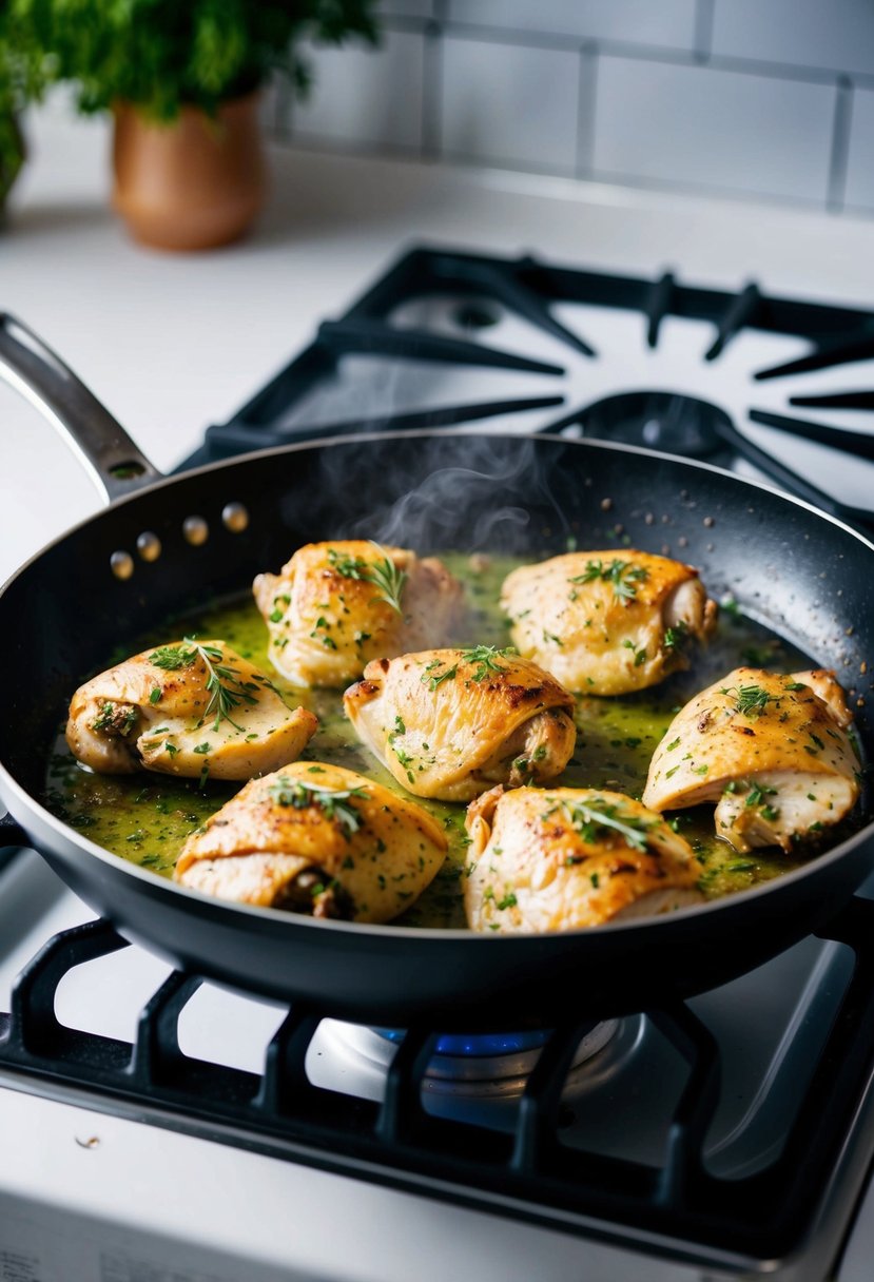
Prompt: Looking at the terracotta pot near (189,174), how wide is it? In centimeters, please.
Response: 8.4

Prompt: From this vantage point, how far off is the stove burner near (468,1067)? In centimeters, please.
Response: 73.6

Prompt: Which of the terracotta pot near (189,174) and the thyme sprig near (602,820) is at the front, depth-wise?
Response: thyme sprig

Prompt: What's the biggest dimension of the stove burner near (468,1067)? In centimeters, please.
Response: 10.3

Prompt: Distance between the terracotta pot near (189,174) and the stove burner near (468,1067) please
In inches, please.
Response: 25.0

